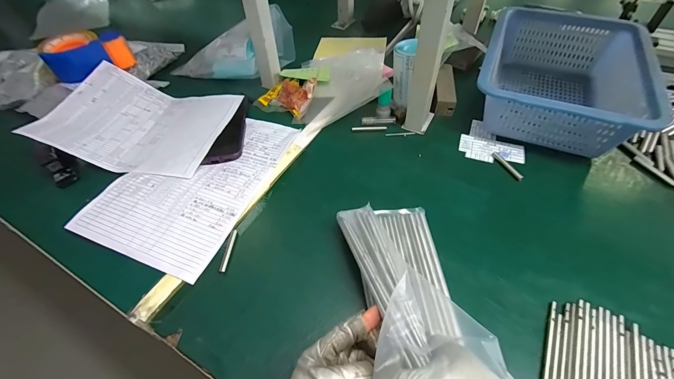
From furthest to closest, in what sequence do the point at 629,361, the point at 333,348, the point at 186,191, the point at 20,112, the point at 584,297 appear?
the point at 20,112, the point at 186,191, the point at 584,297, the point at 629,361, the point at 333,348

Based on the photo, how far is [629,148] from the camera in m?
0.48

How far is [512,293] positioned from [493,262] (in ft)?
0.13

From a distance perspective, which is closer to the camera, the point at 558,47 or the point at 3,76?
the point at 558,47

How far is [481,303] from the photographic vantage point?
34.2cm

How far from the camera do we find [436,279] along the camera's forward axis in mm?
349

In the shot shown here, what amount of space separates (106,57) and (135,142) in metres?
0.22

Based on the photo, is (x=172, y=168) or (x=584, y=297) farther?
(x=172, y=168)

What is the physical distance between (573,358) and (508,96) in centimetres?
32.5

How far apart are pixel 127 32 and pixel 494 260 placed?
1.52 m

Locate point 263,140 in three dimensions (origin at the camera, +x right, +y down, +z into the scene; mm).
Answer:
(-125, -83, 533)

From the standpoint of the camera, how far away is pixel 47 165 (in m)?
0.48

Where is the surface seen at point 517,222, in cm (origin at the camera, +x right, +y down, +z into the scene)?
(23.5, 4.3, 40.8)

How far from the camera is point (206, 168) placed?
49.2 cm

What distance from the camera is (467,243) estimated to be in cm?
39.8

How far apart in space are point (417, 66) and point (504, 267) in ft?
0.95

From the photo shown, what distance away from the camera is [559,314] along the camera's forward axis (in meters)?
0.33

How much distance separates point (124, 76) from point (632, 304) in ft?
2.84

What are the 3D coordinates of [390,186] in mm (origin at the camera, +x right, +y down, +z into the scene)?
(80, -4, 470)

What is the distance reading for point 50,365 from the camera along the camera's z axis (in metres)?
1.18

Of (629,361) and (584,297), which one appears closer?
(629,361)

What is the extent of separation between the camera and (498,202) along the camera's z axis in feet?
1.42

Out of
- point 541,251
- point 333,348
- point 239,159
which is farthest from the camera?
point 239,159
